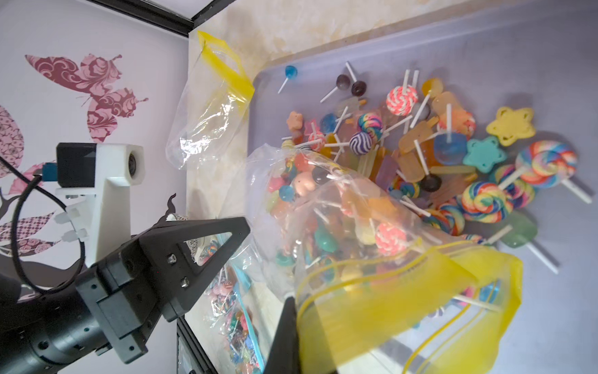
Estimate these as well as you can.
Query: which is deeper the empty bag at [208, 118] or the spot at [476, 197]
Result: the empty bag at [208, 118]
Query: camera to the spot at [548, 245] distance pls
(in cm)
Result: 14.6 cm
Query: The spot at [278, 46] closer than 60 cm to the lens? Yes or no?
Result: yes
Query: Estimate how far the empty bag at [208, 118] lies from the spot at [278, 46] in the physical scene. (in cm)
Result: 15.2 cm
